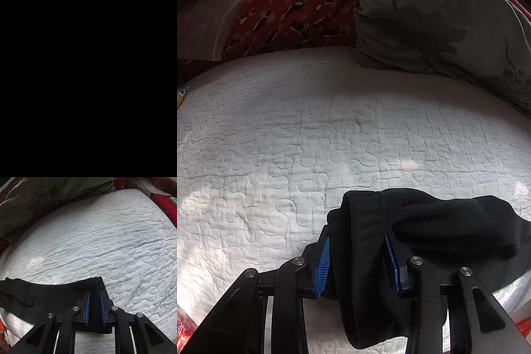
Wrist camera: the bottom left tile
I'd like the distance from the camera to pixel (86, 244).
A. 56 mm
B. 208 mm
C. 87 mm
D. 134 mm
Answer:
B
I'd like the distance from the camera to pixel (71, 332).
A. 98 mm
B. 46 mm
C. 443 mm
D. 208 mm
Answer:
B
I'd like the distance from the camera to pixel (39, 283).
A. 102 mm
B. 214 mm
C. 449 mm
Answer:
B
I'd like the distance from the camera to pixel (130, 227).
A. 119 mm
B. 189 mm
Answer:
B
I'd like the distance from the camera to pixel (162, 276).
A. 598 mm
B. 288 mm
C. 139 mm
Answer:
C
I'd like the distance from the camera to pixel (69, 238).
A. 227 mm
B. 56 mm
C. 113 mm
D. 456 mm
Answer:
A
